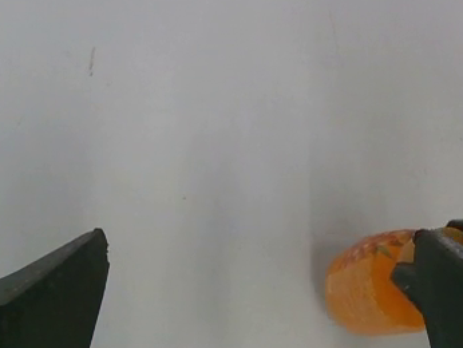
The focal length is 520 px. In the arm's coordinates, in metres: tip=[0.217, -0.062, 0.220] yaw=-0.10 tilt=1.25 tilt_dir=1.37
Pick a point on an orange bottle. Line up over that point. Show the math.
Orange bottle: pixel (363, 299)
Going straight down, the gripper lands at: (174, 313)
Error right in the picture ≈ 0.100 m
Error up in the picture ≈ 0.002 m
Picture right, in the arm's axes = (cos(yaw), sin(yaw)) = (cos(-0.10), sin(-0.10)) = (0.995, -0.100)
Picture up, in the arm's axes = (-sin(yaw), cos(yaw)) = (0.100, 0.995)
Move = error right × picture right + error up × picture up = 0.100 × (0.995, -0.100) + 0.002 × (0.100, 0.995) = (0.100, -0.008) m
New position = tip + move = (0.217, -0.062) + (0.100, -0.008) = (0.317, -0.070) m
Length of the move = √(0.100² + (-0.008)²) = 0.100 m
Lined up to begin with (within 0.02 m)? 0.100 ≥ 0.02, so no
